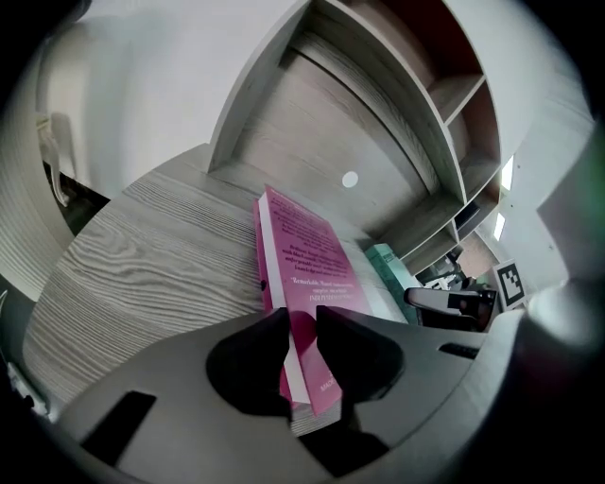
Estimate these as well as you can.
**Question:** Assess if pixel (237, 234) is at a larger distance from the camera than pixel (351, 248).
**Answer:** no

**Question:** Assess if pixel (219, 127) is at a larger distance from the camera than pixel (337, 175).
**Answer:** no

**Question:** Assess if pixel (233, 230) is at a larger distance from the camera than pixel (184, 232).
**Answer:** yes

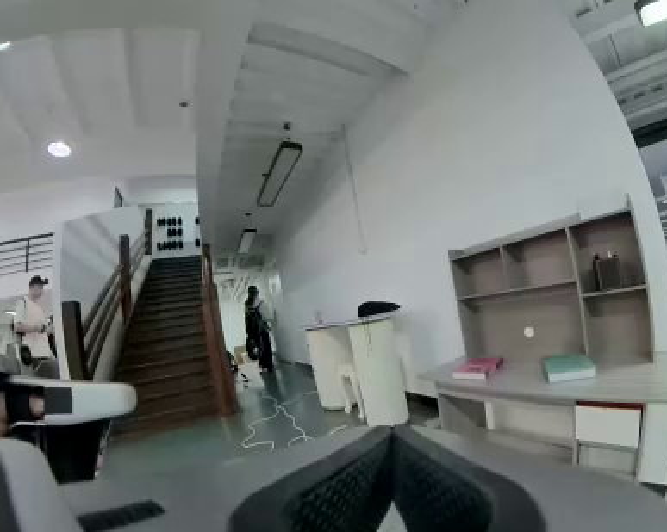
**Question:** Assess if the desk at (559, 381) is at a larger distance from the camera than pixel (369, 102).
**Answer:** no

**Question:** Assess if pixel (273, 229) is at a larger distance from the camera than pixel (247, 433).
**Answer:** yes

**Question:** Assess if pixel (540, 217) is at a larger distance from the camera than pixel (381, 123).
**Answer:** no

